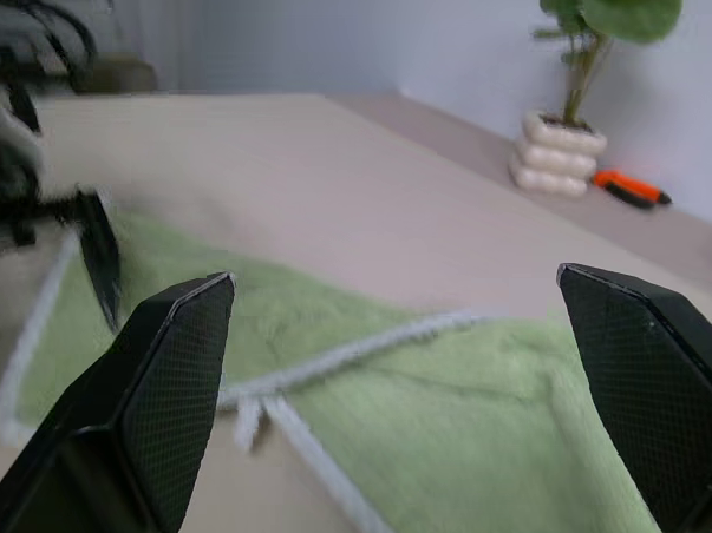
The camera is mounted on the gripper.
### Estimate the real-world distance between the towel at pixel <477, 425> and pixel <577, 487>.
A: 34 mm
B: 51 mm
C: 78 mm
B

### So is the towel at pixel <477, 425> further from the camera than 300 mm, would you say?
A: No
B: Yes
A

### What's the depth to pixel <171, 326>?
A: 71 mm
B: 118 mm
A

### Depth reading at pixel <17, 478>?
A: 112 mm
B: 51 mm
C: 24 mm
B

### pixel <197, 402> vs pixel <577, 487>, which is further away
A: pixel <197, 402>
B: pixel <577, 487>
B

